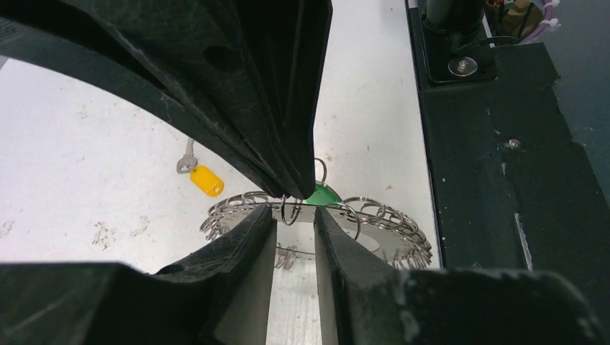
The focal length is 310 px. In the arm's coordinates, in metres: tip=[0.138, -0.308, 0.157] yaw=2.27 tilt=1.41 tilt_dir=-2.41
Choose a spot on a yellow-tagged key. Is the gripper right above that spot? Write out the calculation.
Yellow-tagged key: at (204, 177)
Where the gripper would land: (292, 211)
Gap right in the picture ≈ -0.138 m
Gap up in the picture ≈ 0.113 m
Picture right, in the arm's axes = (cos(yaw), sin(yaw)) = (cos(2.27), sin(2.27)) = (-0.644, 0.765)
Picture up, in the arm's axes = (-sin(yaw), cos(yaw)) = (-0.765, -0.644)
Move = gap right * picture right + gap up * picture up = -0.138 * (-0.644, 0.765) + 0.113 * (-0.765, -0.644) = (0.002, -0.178) m
New position = tip + move = (0.138, -0.308) + (0.002, -0.178) = (0.140, -0.486) m
Length of the move = sqrt(0.002^2 + (-0.178)^2) = 0.178 m
Lined up (within 0.02 m)? 0.178 >= 0.02, so no
